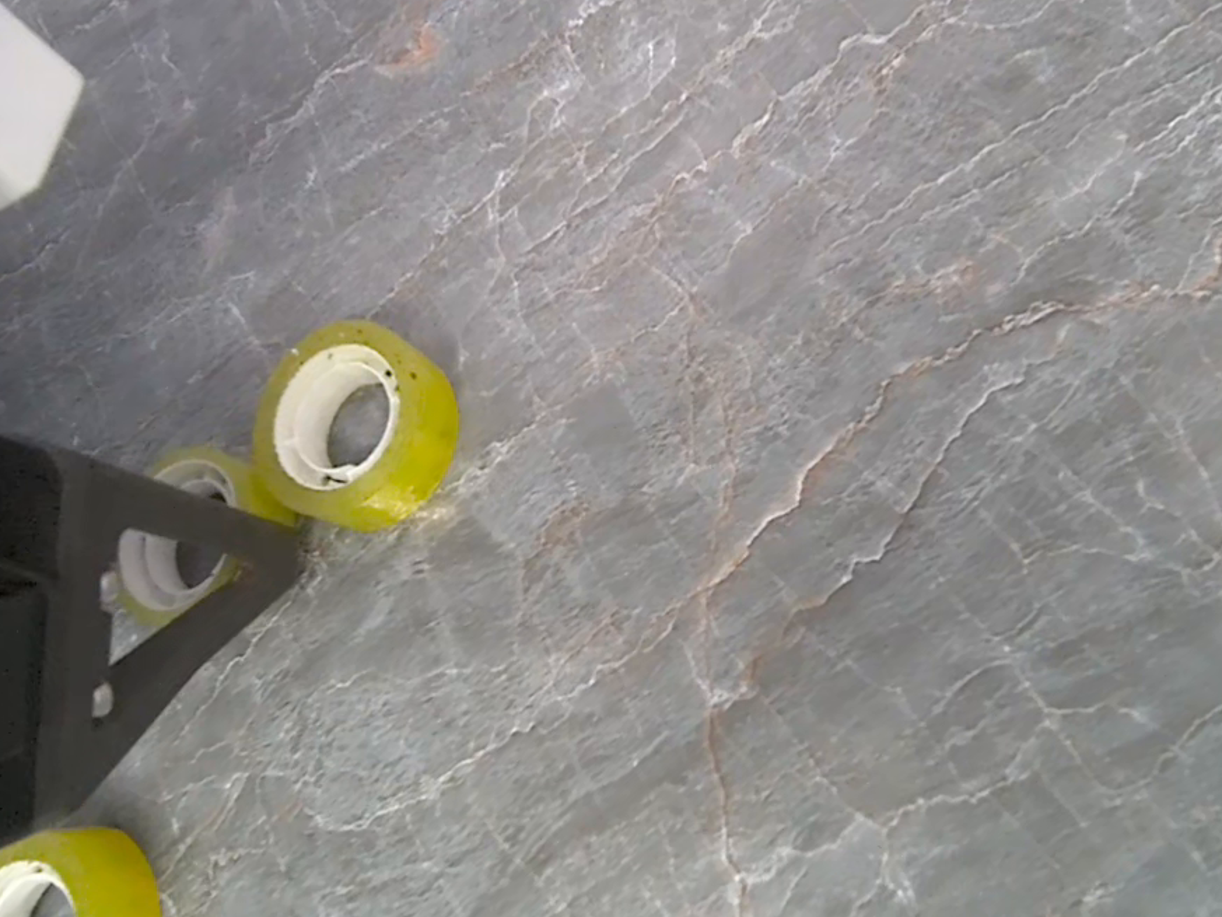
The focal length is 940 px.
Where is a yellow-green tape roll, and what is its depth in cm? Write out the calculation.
Location: (347, 360)
Edges: (273, 372), (435, 487)
Size in pixels = sqrt((435 - 273)**2 + (487 - 372)**2) = 199 px
Physical size ~ 5.2 cm
Depth = focal length * physical size / size in pixels = 940 * 5.2 / 199 = 24.6 cm
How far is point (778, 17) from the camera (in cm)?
25.4
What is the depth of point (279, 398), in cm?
24.3
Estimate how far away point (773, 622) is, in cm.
21.4
